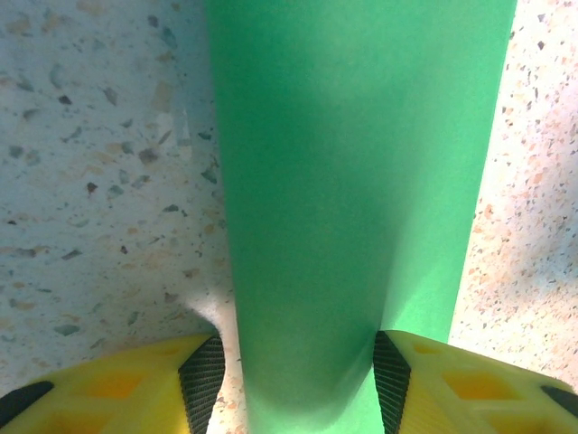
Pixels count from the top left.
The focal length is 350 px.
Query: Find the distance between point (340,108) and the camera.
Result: 3.0 inches
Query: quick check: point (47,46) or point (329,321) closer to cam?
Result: Point (47,46)
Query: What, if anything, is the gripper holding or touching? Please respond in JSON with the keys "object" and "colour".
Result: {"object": "paper", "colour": "green"}
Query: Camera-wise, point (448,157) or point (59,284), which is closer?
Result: Point (59,284)
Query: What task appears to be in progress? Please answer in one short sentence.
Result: The gripper appears to be handling or folding a sheet of green paper on a speckled surface.
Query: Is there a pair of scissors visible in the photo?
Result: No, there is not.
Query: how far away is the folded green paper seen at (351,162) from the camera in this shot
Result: 3.2 inches
